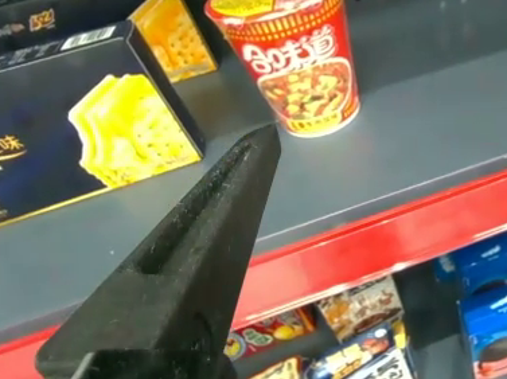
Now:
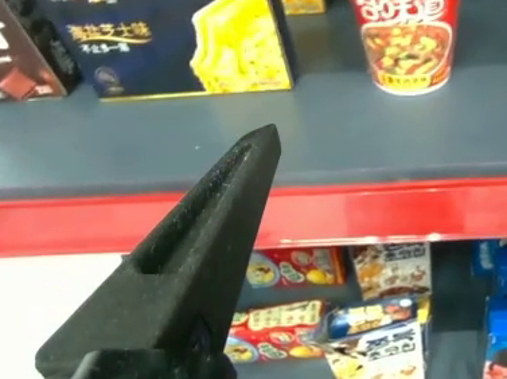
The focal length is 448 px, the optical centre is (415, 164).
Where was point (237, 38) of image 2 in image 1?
[126, 125]
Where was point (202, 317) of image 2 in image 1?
on the gripper
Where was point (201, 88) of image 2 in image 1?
[100, 185]
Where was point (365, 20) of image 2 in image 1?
[258, 74]
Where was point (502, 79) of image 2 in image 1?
[411, 95]
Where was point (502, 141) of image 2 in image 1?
[427, 158]
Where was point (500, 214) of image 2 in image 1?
[445, 229]
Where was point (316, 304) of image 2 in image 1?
[292, 362]
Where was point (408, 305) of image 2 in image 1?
[384, 335]
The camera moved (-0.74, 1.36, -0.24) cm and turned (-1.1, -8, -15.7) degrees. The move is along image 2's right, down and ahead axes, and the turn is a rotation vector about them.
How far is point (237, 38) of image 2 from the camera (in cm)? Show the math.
Same point in image 1: (126, 125)
Lens distortion: small
Corrected for the turn = (126, 125) rotated by (1.1, 8, 15.7) degrees = (227, 56)
Parallax in y = 56 - 38 = 18 px
Pixels from centre = 56 - 164 = -108 px
Depth = (focal length * move down - pixels from centre * move ahead) / parallax = (448 * 1.36 - (-108) * (-0.24)) / 18 = (609.28 - 25.92) / 18 = 583.36 / 18 = 32.4 cm
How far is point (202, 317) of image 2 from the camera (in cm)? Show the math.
Same point in image 1: it moves with the camera, so can't triangulate
Estimated depth ≈ 8.1 cm
